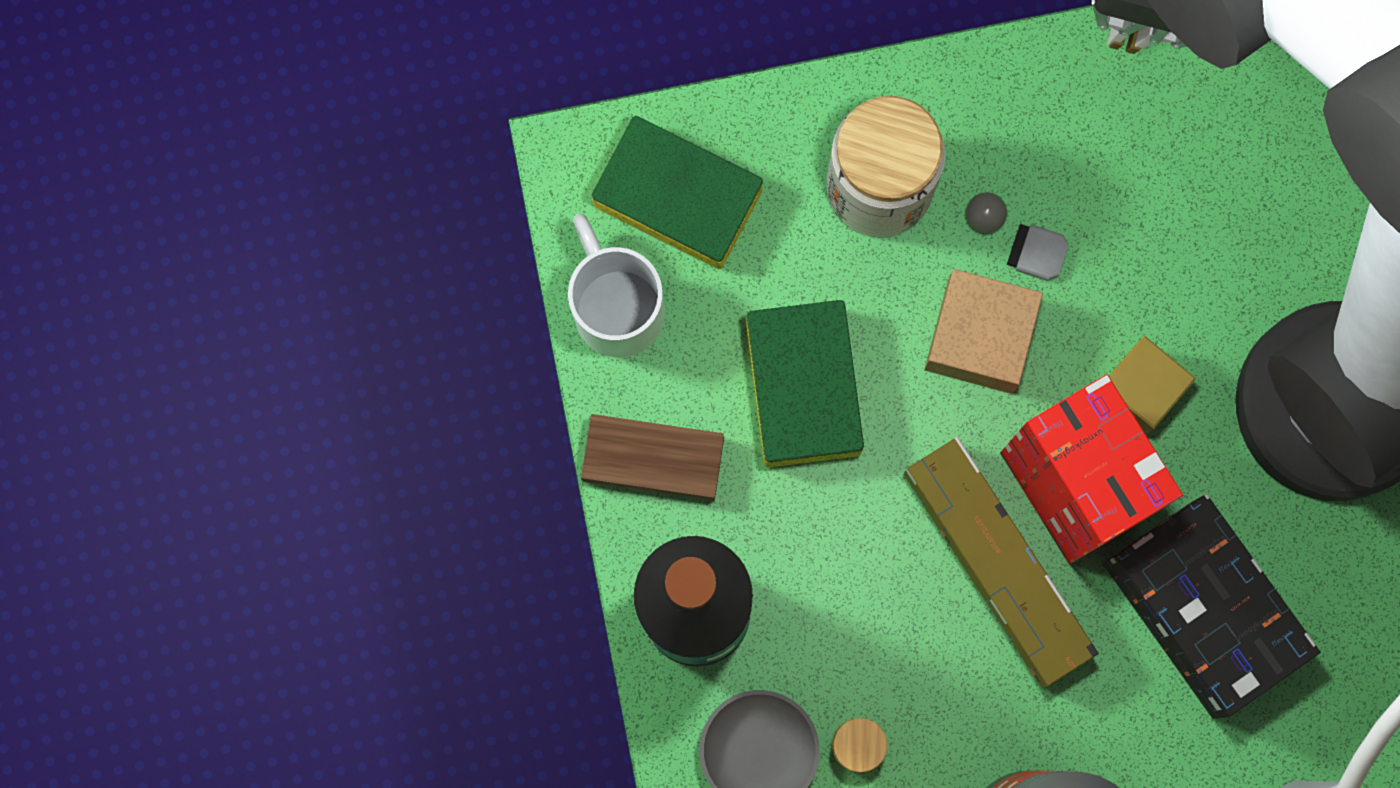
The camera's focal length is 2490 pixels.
What's the camera depth reading for the block @ [1150, 382] in feet? Reply in plain English.
The depth of the block @ [1150, 382] is 5.7 feet.

Tell me how far into the scene point [1203, 601] sits, measured from the camera. Use feet. Reply in plain English.
The camera's distance to point [1203, 601] comes out to 5.6 feet.

Report the point-to-point distance between the block @ [1150, 382] and the plug @ [1038, 252]. Use feet. Reply in plain English.
The block @ [1150, 382] and the plug @ [1038, 252] sit about 0.4 feet from each other.

Report the depth value at point [885, 38]. Use feet. Reply in plain English.
The z-distance from the camera to point [885, 38] is 8.9 feet.

